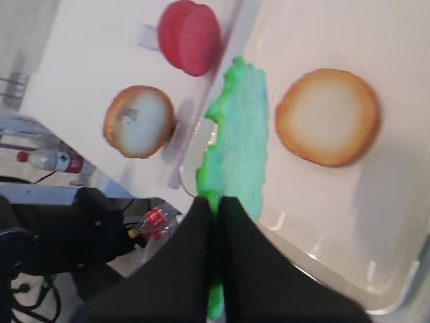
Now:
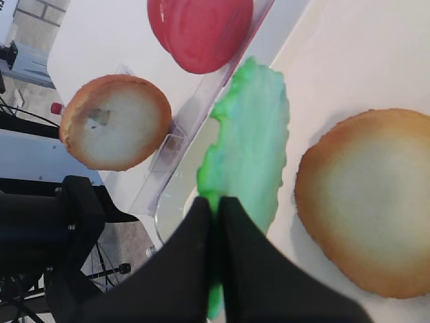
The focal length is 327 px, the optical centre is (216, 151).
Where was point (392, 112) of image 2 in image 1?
[319, 71]
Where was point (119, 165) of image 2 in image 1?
[144, 153]
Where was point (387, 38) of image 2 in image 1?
[307, 36]
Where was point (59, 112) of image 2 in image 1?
[26, 159]
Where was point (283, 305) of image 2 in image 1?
on the gripper
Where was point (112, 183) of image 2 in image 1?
[126, 180]
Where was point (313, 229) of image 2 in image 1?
[291, 146]
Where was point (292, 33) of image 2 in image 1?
[250, 43]
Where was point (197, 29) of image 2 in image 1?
[194, 46]
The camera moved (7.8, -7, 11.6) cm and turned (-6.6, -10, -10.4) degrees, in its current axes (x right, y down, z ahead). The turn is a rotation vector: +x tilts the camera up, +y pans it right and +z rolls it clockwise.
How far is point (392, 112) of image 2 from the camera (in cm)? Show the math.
Match in image 1: (319, 71)
Lens distortion: small
Corrected for the turn = (319, 71) rotated by (6.6, 10, 10.4) degrees = (409, 50)
Parallax in y = 50 − 112 = -62 px
Pixels from centre = 50 − 151 = -101 px
Depth = (focal length × move down − pixels from centre × move ahead) ÷ parallax = (327 × (-7) − (-101) × 11.6) ÷ (-62) = (-2289 − (-1171.6)) ÷ (-62) = -1117.4 ÷ (-62) = 18.0 cm
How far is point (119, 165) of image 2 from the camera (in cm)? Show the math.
Match in image 1: (144, 153)
Lens distortion: small
Corrected for the turn = (144, 153) rotated by (6.6, 10, 10.4) degrees = (206, 108)
Parallax in x = 206 − 119 = 87 px
Pixels from centre = 206 − 216 = -10 px
Depth = (focal length × move right − pixels from centre × move ahead) ÷ parallax = (327 × 7.8 − (-10) × 11.6) ÷ 87 = (2550.6 − (-116)) ÷ 87 = 2666.6 ÷ 87 = 30.7 cm
